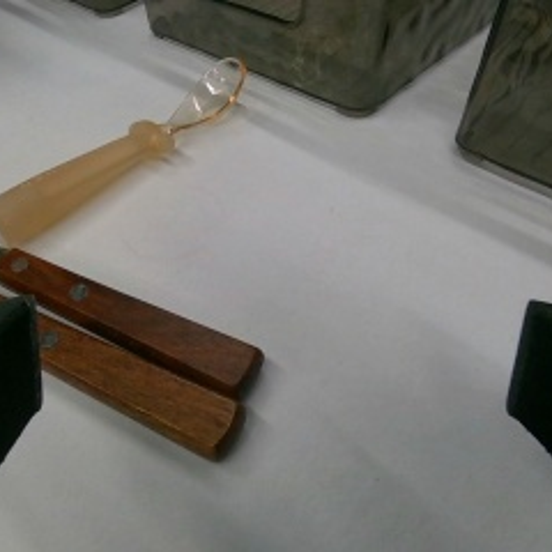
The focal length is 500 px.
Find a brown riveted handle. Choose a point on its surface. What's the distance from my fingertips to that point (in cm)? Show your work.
Where the fingertips would meet: at (262, 305), depth ≈ 11.2 cm
Brown riveted handle: at (180, 408), depth ≈ 12.8 cm
Ahead = object depth - fingertip depth = 12.8 - 11.2 = 1.6 cm
Right of the fingertips ≈ -2.0 cm
Down from the fingertips ≈ 2.8 cm
Distance = √(ahead² + right² + down²) = √(1.6² + (-2.0)² + 2.8²) = 3.8 cm
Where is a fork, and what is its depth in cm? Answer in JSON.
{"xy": [217, 362], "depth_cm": 13.7}
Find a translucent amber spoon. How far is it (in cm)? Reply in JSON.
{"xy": [37, 201], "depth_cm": 18.4}
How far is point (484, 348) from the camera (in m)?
0.14
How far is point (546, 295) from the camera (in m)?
0.15
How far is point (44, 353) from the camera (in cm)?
14.2
